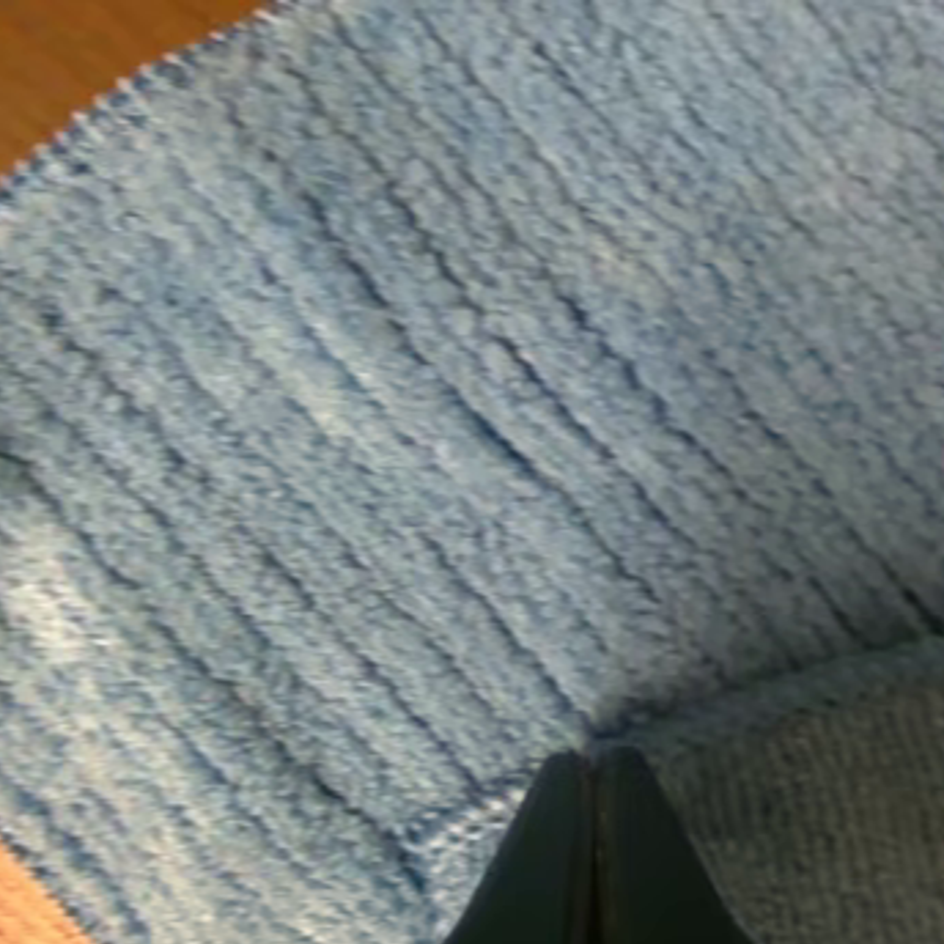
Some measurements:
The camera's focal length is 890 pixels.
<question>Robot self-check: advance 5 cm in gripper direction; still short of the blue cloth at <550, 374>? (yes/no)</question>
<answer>No.</answer>
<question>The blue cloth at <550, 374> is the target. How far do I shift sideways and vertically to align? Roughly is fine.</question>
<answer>0 cm left and 4 cm up, roughly.</answer>
